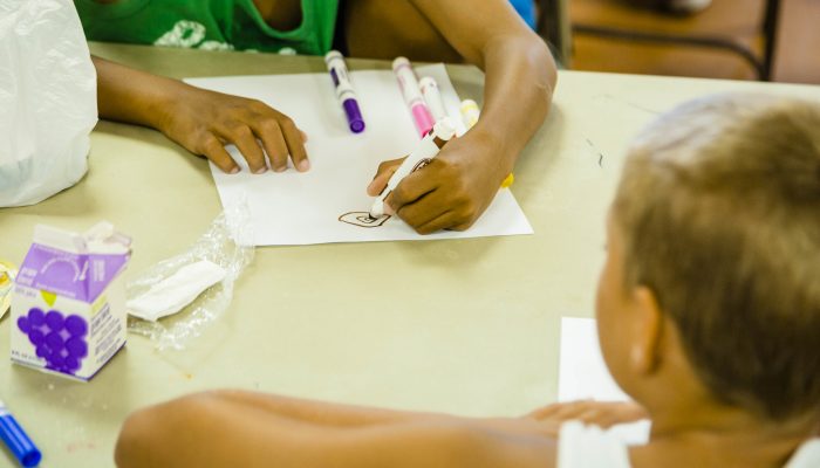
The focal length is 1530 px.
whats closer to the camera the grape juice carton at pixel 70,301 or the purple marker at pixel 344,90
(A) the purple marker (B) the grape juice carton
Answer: (B)
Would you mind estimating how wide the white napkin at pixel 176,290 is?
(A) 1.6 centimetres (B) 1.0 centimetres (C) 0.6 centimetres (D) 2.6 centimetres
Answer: (D)
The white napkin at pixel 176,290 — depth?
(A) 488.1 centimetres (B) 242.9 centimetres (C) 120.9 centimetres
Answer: (C)
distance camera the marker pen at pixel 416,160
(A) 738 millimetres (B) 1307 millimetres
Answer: (B)
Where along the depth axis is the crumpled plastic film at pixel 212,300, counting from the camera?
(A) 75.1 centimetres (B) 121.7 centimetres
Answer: (B)
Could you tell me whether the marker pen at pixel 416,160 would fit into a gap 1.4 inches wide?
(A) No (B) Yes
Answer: (B)
